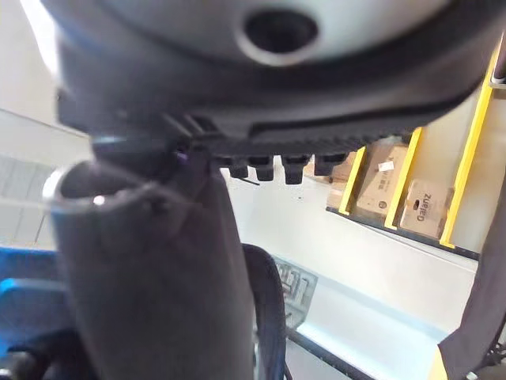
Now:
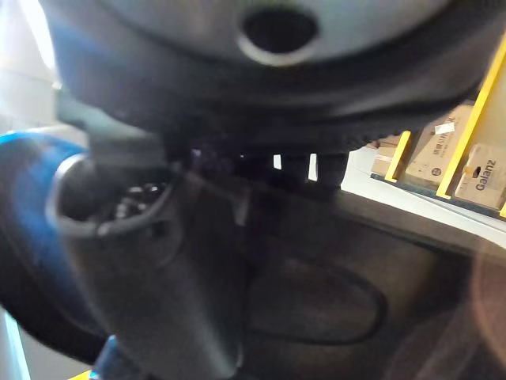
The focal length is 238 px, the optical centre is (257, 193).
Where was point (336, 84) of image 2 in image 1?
on the gripper
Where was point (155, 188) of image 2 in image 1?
moved
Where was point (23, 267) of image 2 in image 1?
out of view
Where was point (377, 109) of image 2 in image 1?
on the gripper
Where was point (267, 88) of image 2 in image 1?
on the gripper
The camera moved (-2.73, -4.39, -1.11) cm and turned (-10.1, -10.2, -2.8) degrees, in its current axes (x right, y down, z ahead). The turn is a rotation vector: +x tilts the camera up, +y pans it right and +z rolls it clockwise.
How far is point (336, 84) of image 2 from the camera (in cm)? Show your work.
Same point in image 1: it moves with the camera, so can't triangulate
Estimated depth: about 5.0 cm
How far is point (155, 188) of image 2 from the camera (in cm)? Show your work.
Same point in image 1: it moved, so can't triangulate
Estimated depth: about 5.8 cm
